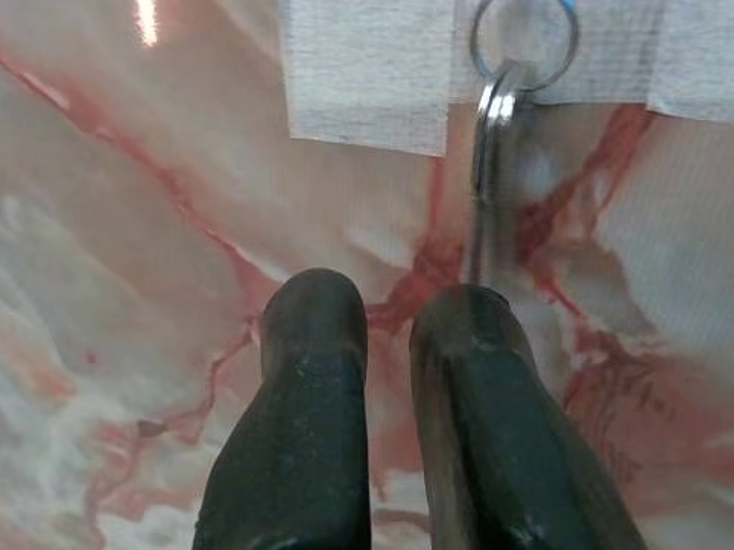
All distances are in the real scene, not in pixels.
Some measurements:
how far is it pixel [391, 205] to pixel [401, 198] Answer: approximately 0.3 centimetres
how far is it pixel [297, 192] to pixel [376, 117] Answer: approximately 2.7 centimetres
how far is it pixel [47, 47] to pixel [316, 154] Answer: approximately 6.8 centimetres
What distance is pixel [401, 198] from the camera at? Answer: approximately 13.2 centimetres
